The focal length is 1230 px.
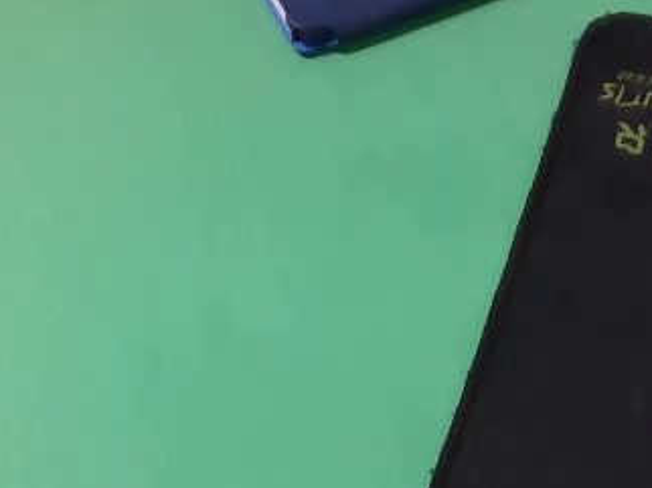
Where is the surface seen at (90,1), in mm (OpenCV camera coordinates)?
(-98, -100, 522)

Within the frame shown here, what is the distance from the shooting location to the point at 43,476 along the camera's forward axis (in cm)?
39.6

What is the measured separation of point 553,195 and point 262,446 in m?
0.14

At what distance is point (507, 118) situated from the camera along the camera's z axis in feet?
1.54

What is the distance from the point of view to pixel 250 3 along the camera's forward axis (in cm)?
51.4

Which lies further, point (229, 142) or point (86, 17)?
point (86, 17)

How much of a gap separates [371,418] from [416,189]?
0.10m

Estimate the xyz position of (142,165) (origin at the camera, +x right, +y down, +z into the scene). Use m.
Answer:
(-0.069, -0.030, 0.469)

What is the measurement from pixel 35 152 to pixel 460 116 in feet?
0.53

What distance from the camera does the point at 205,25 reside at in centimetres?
50.9

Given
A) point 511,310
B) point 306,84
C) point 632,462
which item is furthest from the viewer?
point 306,84

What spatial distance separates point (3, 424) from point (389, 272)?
142 mm

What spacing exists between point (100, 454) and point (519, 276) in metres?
0.15

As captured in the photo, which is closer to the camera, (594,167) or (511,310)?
(511,310)

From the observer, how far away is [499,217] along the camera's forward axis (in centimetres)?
44.2

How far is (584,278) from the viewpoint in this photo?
1.385 feet

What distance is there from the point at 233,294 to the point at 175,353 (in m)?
0.03

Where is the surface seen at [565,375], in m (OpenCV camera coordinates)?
(0.078, 0.043, 0.401)

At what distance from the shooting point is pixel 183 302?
431mm

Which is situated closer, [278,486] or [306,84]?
[278,486]

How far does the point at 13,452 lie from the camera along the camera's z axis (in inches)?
15.82

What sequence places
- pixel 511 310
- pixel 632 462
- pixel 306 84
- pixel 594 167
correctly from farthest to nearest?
pixel 306 84
pixel 594 167
pixel 511 310
pixel 632 462

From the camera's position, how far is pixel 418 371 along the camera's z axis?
1.337ft
